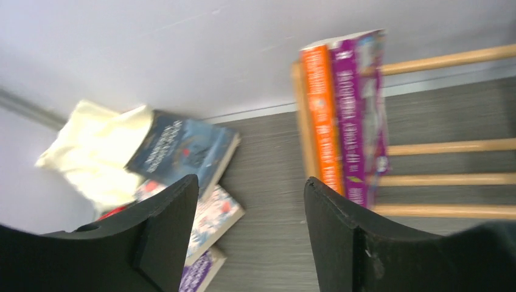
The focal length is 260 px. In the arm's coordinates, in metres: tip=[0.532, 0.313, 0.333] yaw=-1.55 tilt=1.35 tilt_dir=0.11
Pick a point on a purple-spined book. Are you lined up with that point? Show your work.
Purple-spined book: pixel (355, 116)
Going straight down, the gripper lands at: (326, 242)
Error right in the image ≈ 0.069 m
Error up in the image ≈ 0.091 m
Image right, in the arm's axes = (cos(yaw), sin(yaw)) = (cos(-1.55), sin(-1.55)) = (0.021, -1.000)
Image up, in the arm's axes = (-sin(yaw), cos(yaw)) = (1.000, 0.021)
Move = error right × image right + error up × image up = 0.069 × (0.021, -1.000) + 0.091 × (1.000, 0.021) = (0.092, -0.067) m
Goal = tip + move = (0.532, 0.313) + (0.092, -0.067) = (0.624, 0.246) m
Distance to move = √(0.092² + (-0.067)²) = 0.114 m
Lined up (within 0.02 m)? 0.114 ≥ 0.02, so no
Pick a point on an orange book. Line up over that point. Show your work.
Orange book: pixel (319, 116)
Going straight down, the gripper lands at: (326, 242)
Error right in the image ≈ 0.035 m, after correcting for the viewing angle (in raw pixels, the point is left of the landing spot)
Error up in the image ≈ 0.096 m
Image right, in the arm's axes = (cos(yaw), sin(yaw)) = (cos(-1.55), sin(-1.55)) = (0.021, -1.000)
Image up, in the arm's axes = (-sin(yaw), cos(yaw)) = (1.000, 0.021)
Move = error right × image right + error up × image up = 0.035 × (0.021, -1.000) + 0.096 × (1.000, 0.021) = (0.097, -0.033) m
Goal = tip + move = (0.532, 0.313) + (0.097, -0.033) = (0.629, 0.280) m
Distance to move = √(0.097² + (-0.033)²) = 0.102 m
Lined up to begin with (within 0.02 m)? 0.102 ≥ 0.02, so no
